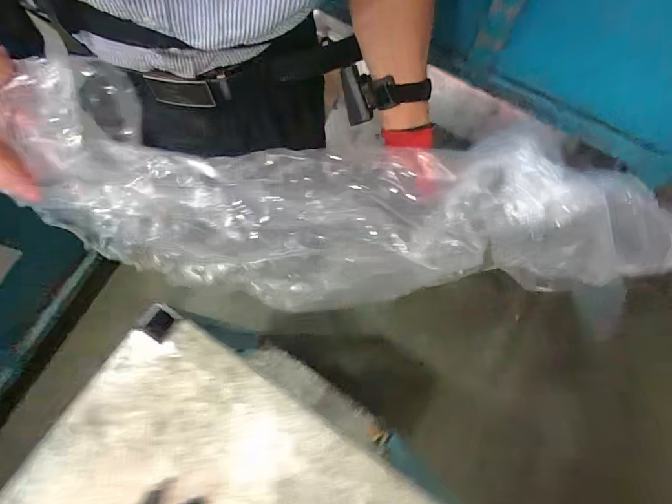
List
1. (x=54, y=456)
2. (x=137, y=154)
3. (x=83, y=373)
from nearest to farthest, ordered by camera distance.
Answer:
1. (x=137, y=154)
2. (x=54, y=456)
3. (x=83, y=373)

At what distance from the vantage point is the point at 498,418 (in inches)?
50.96

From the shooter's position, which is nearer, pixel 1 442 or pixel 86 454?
pixel 86 454

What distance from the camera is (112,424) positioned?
46.1 cm

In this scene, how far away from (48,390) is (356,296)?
3.976 ft

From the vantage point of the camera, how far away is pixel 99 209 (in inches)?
15.14

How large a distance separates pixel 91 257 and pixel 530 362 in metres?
1.431

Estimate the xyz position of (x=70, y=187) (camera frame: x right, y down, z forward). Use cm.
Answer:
(-24.7, -6.0, 35.5)

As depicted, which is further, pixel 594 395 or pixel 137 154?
pixel 594 395

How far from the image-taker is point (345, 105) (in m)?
0.497

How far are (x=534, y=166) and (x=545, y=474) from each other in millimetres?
1168

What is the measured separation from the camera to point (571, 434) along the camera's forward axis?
1191 mm

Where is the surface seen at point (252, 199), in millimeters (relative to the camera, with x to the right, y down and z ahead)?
(-91, -58, 423)

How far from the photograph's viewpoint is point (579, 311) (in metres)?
1.221

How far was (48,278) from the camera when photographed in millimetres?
1071

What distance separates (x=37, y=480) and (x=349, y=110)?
0.576 meters

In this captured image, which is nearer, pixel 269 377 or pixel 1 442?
pixel 269 377

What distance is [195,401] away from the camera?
1.560 feet

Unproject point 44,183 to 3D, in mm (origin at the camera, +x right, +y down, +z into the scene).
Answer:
(-265, -63, 347)

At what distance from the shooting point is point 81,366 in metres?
1.292

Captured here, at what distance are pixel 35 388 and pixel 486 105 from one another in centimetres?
146.1

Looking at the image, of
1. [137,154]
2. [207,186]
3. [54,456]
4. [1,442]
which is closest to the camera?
[137,154]

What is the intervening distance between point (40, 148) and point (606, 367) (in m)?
1.450
